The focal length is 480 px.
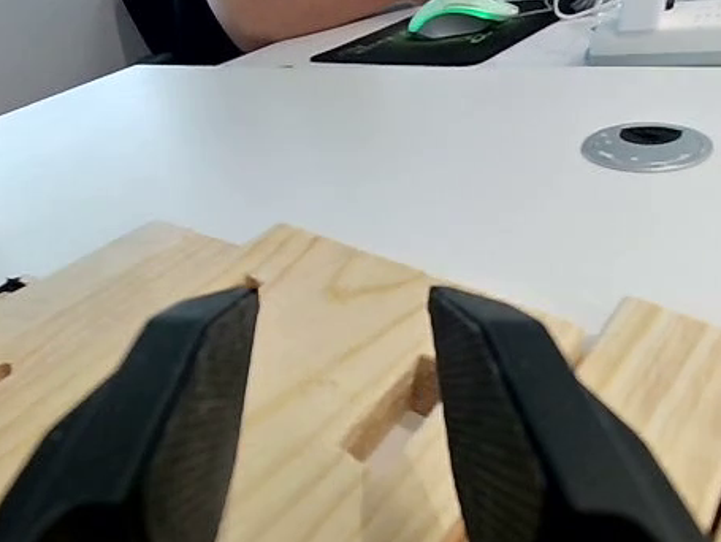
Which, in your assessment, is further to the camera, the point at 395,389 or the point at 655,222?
the point at 655,222

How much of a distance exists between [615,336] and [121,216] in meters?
0.29

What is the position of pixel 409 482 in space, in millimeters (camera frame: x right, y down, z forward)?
(11, 46, 104)

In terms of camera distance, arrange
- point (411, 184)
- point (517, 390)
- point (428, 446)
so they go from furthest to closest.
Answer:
1. point (411, 184)
2. point (428, 446)
3. point (517, 390)

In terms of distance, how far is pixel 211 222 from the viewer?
0.28 metres

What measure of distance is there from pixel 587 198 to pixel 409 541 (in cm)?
19.0

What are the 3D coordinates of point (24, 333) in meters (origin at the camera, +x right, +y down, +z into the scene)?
(-0.132, 0.025, 0.181)

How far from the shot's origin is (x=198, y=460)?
68mm

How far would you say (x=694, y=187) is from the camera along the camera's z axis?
0.741 ft

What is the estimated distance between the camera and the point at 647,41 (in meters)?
0.37

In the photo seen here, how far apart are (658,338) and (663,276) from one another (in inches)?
2.37

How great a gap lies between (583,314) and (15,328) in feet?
0.71

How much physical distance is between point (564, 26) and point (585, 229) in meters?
0.42

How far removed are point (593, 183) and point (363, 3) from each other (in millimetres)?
654

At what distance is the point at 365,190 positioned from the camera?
28.1 cm

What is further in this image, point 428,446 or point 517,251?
point 517,251

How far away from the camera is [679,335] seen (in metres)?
0.13

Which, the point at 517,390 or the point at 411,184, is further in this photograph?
the point at 411,184

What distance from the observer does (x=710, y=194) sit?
0.722 feet

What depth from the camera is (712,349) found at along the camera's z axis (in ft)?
0.41

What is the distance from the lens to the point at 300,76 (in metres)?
0.55

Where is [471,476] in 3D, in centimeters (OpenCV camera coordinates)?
(1.8, 3.4, 8.0)

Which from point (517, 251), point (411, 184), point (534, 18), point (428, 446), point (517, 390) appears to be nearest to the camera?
point (517, 390)
